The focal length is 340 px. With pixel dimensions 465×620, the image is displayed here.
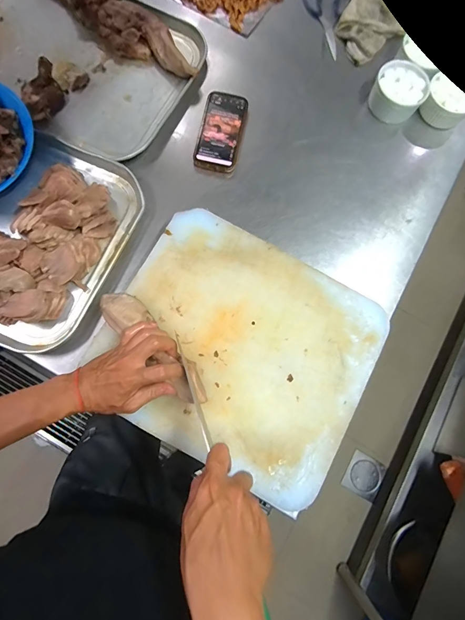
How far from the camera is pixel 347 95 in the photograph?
710mm

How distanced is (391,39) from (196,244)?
649mm

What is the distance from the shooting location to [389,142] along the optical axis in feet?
2.288

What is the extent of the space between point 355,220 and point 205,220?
11.57 inches

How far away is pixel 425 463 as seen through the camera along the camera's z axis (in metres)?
1.223

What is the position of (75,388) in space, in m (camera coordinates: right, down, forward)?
(-0.202, 0.101, 0.432)

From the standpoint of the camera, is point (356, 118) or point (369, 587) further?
point (369, 587)

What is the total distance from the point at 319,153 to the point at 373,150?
0.119 meters

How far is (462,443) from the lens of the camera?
116.5 cm

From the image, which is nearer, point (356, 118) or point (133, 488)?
point (133, 488)

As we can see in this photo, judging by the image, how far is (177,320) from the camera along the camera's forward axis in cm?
51.8

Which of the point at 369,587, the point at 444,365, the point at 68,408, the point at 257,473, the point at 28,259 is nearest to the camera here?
the point at 68,408

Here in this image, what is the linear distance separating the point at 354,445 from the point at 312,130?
47.55 inches

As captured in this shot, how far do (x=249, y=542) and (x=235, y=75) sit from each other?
787 millimetres

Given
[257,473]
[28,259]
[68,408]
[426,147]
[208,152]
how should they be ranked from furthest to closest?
[426,147] → [208,152] → [28,259] → [257,473] → [68,408]

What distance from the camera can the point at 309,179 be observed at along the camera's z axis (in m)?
0.651

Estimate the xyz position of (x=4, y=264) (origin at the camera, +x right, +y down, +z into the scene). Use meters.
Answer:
(-0.364, -0.073, 0.537)

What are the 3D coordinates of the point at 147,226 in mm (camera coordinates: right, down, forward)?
(-153, -150, 601)

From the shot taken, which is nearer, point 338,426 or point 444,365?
point 338,426

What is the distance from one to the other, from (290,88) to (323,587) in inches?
64.75

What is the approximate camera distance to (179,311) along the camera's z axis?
0.522 metres

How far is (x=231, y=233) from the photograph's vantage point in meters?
0.553

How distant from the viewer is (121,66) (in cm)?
67.1
